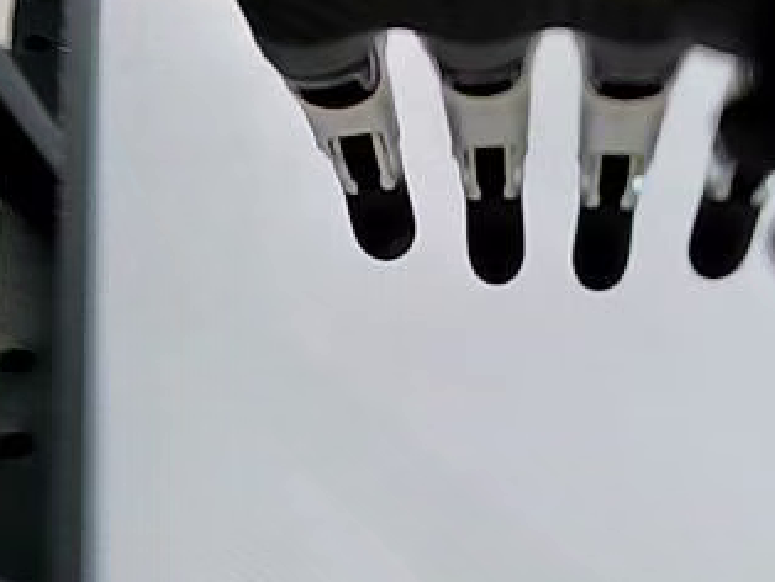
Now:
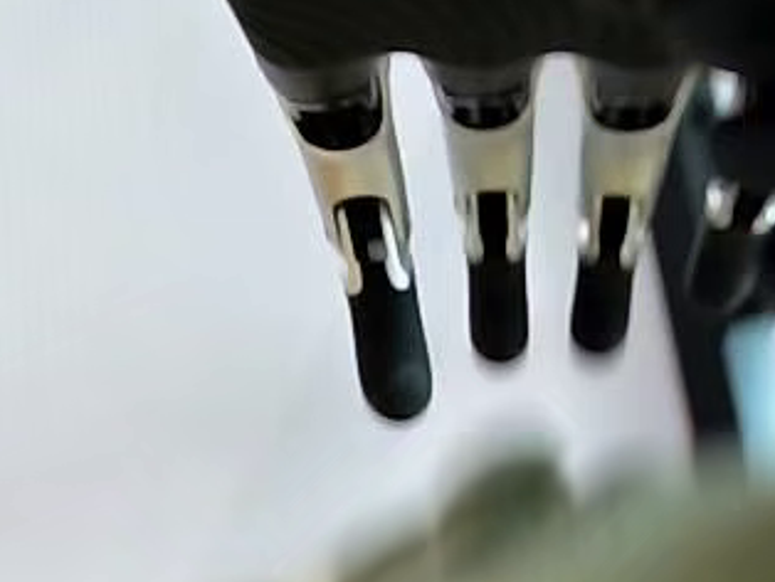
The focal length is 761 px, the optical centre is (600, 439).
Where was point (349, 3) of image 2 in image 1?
on the gripper
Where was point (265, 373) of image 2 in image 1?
out of view
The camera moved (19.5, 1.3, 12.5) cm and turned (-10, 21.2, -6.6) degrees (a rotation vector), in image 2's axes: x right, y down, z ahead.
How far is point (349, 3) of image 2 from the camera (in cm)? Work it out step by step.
Same point in image 1: it moves with the camera, so can't triangulate
Depth ≈ 6.2 cm
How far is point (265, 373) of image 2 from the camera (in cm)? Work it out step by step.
Same point in image 1: out of view, so can't triangulate
Depth ≈ 17.6 cm
